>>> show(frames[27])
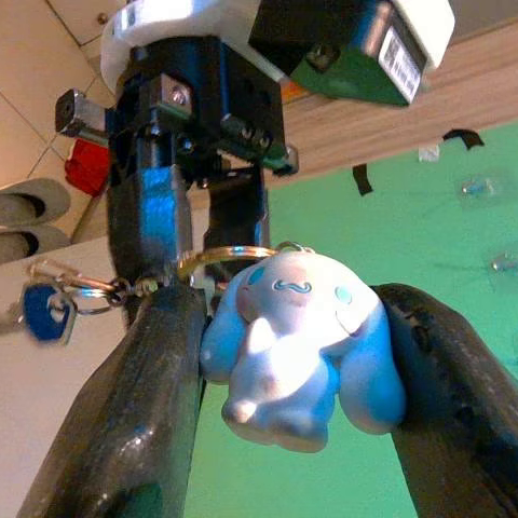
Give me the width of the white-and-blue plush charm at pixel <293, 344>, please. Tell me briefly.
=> 38 mm
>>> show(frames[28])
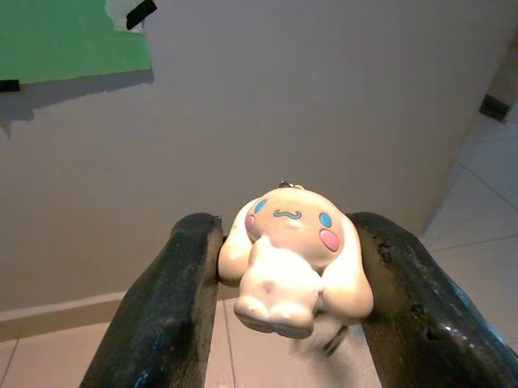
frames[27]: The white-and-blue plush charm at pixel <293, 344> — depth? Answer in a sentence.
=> I'd estimate 78 mm.
